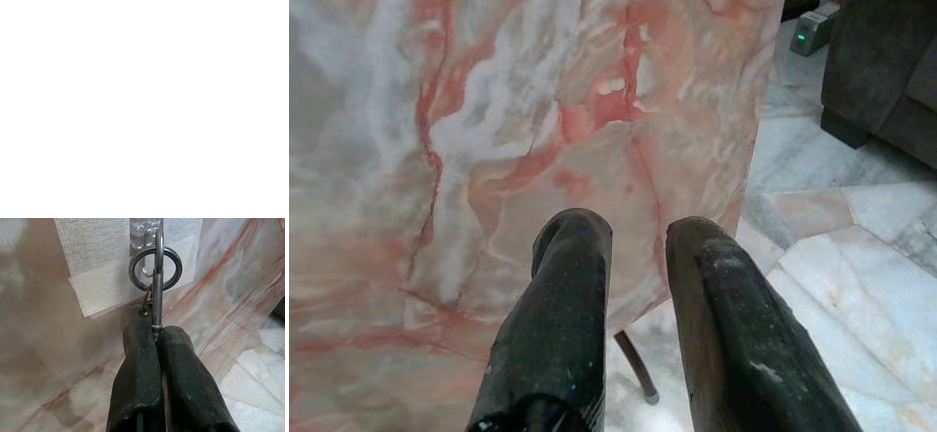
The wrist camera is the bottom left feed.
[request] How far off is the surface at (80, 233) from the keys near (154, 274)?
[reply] My estimate is 0.039m.
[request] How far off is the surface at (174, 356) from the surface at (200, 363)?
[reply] My estimate is 0.010m.
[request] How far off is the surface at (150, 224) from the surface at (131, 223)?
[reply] My estimate is 0.013m.
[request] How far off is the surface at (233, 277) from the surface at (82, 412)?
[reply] My estimate is 0.230m.
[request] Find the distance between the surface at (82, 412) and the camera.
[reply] 0.212m.
